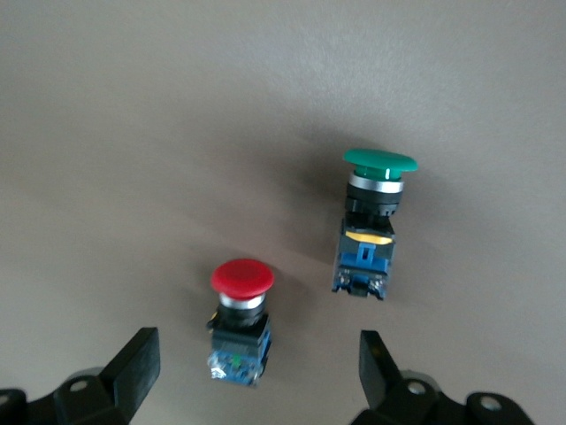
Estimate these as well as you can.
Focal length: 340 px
(1) Which side of the red button seen at [240, 312] is the inner side, facing the green-capped button seen at [376, 212], in the image, right or left?
1. right 2. left
Solution: 1
(2) If the image were wrongly displayed as its mirror image, which way would one look from the green-capped button seen at [376, 212] to find the red button seen at [240, 312], right or left?
1. right 2. left
Solution: 1
(3) With a gradient filter shading the lower part of the frame, which of the green-capped button seen at [376, 212] or the red button seen at [240, 312] receives heavier shading?
1. the red button 2. the green-capped button
Solution: 1
(4) If a horizontal line sweeps up the photo from its bottom edge, which would it touch first, the green-capped button seen at [376, 212] or the red button seen at [240, 312]?
1. the green-capped button 2. the red button
Solution: 2
